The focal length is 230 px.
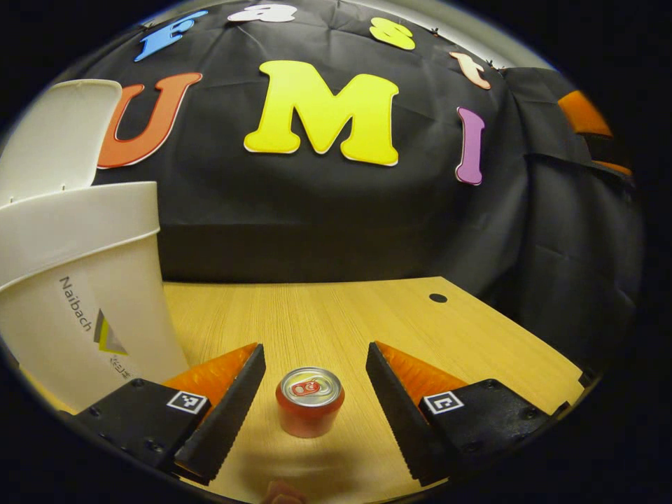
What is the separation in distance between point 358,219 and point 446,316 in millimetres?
329

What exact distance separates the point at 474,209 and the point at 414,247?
0.902 feet

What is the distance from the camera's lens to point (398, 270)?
2.035ft

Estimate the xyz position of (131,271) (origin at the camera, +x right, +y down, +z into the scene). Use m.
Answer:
(-0.140, 0.014, 0.105)

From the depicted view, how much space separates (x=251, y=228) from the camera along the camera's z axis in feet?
1.42

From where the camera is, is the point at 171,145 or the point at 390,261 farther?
the point at 390,261

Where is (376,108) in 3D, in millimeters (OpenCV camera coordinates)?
(100, -381, 416)

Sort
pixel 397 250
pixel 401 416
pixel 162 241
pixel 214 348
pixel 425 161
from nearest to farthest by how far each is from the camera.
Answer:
pixel 401 416, pixel 214 348, pixel 162 241, pixel 425 161, pixel 397 250

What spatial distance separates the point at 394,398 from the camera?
82 mm

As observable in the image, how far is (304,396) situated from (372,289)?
1.442 ft

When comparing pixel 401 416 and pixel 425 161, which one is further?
pixel 425 161

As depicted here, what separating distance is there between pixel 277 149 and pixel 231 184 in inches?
4.77

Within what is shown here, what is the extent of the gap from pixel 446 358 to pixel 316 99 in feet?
2.07

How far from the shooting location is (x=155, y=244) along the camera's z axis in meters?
0.13

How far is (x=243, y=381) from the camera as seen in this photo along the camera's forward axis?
9.0 cm

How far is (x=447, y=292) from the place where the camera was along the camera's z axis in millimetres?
576

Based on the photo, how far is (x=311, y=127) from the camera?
0.40 m

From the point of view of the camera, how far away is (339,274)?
0.57 m

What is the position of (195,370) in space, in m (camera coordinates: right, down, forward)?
(-0.075, 0.073, 0.087)

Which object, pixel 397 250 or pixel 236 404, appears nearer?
pixel 236 404

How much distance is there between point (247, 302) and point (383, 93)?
0.64 meters

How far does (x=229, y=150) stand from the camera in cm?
36.3

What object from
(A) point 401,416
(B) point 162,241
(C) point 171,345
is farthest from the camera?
(B) point 162,241
